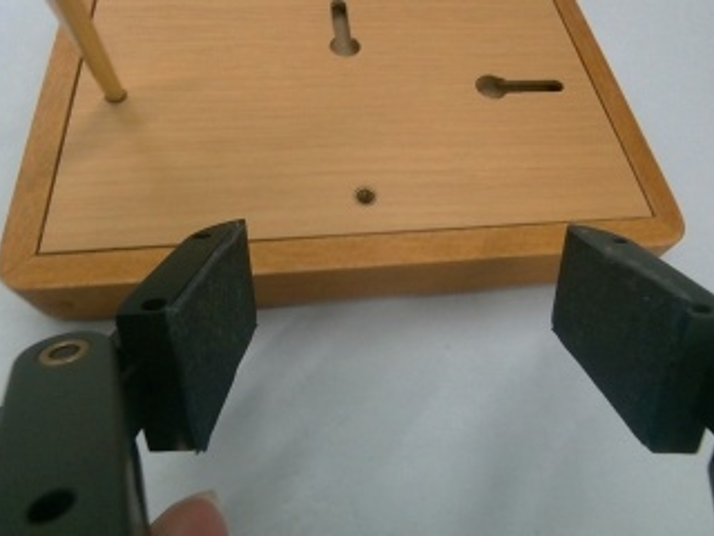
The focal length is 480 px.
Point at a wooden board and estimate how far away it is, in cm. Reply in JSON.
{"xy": [266, 126], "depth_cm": 13.5}
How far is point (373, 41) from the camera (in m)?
0.16
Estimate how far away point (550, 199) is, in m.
0.13
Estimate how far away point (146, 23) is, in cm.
15.0
